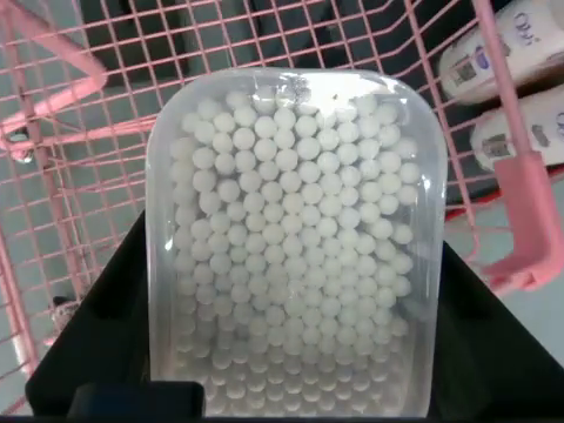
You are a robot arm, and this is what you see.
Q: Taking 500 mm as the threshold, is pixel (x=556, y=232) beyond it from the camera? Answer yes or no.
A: no
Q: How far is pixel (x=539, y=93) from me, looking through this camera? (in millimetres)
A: 378 mm
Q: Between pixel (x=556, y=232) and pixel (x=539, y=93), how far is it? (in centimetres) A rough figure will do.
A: 19 cm
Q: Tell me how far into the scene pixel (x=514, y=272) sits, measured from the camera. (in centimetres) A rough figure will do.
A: 25 cm
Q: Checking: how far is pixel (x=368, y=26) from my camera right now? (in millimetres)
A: 455 mm
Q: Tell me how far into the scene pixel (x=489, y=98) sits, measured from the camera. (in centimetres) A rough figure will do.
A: 44 cm
